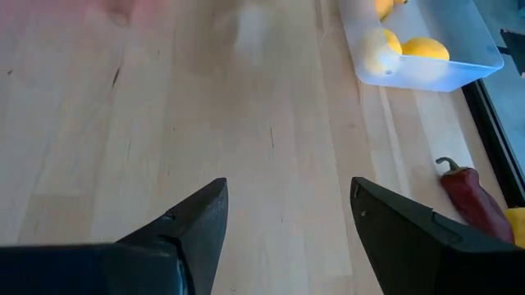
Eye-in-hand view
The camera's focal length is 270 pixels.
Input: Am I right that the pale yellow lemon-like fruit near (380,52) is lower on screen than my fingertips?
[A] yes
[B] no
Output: B
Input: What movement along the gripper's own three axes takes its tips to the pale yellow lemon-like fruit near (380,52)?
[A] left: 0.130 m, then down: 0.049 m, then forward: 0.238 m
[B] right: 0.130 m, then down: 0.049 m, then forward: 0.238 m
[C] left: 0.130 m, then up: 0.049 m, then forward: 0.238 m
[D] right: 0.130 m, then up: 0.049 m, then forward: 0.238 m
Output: D
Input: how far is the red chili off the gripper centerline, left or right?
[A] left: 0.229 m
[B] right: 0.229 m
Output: B
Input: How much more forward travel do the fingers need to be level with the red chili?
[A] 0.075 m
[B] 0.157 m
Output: B
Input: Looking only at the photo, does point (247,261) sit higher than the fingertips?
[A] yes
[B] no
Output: B
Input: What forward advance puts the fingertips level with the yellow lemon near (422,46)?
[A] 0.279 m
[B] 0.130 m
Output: A
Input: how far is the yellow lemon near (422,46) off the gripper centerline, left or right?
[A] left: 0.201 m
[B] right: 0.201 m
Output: B
